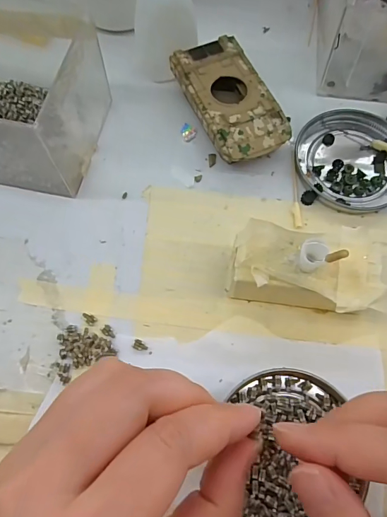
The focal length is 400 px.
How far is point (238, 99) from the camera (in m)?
0.27
